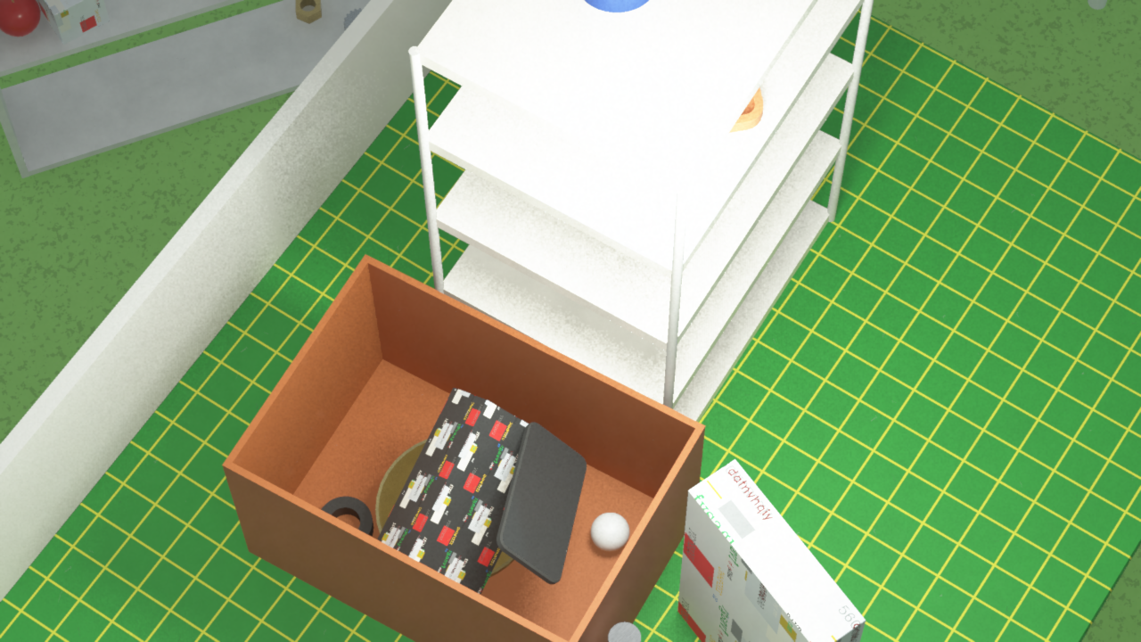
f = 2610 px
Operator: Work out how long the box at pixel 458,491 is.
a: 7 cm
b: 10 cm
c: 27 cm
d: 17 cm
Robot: d
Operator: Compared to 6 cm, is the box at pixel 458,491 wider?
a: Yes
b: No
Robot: a
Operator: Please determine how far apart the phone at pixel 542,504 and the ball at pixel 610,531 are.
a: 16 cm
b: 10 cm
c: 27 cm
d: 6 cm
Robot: a
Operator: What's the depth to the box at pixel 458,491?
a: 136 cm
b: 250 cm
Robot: b
